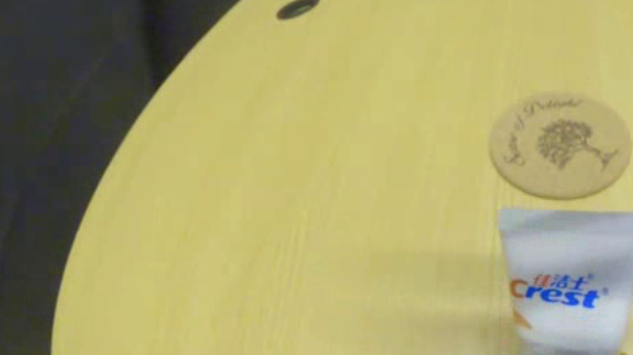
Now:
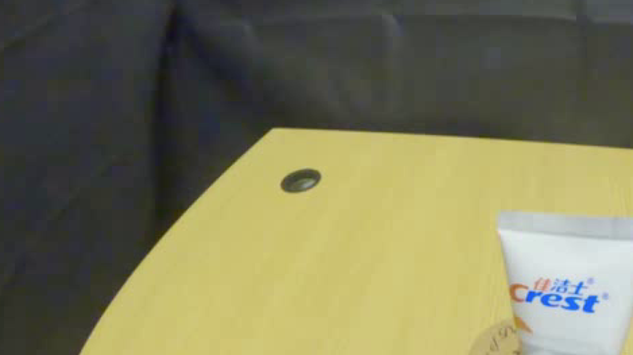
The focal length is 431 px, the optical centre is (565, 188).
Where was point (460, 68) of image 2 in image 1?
out of view
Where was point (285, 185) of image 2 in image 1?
[281, 15]
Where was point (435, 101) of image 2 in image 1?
out of view
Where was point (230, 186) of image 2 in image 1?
[223, 30]
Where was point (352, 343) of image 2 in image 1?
[356, 144]
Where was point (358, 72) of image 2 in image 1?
out of view
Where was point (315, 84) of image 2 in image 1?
out of view
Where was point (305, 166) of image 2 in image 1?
out of view
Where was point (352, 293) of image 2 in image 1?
[356, 95]
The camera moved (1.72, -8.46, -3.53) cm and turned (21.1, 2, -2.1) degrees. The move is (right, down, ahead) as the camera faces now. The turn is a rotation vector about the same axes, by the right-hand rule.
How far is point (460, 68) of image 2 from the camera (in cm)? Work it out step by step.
Same point in image 1: out of view, so can't triangulate
Depth by eye ~ 71.9 cm
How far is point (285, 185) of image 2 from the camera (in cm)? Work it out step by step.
Same point in image 1: (281, 15)
Lens distortion: too large to triangulate
Depth by eye ~ 49.9 cm
